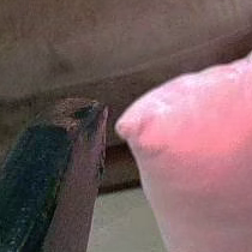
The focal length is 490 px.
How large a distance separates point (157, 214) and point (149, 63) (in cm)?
15.6

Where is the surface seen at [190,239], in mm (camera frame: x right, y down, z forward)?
(65, 113, 498)

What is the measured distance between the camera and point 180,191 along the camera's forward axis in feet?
1.430

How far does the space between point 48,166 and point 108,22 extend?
37.8 centimetres

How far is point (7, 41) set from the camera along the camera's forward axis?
0.440 metres

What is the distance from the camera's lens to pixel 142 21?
438mm

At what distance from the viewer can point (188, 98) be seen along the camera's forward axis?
0.407m

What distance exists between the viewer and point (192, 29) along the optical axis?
44.3 cm

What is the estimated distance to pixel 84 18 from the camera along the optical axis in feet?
1.437

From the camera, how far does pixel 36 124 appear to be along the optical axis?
82 millimetres

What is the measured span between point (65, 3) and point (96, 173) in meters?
0.367

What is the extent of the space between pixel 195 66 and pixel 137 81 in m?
0.058

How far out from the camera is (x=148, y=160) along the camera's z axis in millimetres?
423

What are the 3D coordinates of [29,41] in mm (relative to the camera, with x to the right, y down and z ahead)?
(-85, -75, 439)

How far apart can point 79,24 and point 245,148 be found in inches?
7.17

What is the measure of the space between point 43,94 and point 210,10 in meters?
0.173

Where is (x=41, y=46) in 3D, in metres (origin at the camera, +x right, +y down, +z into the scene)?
(-0.074, -0.071, 0.439)

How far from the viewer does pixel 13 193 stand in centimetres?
6.9
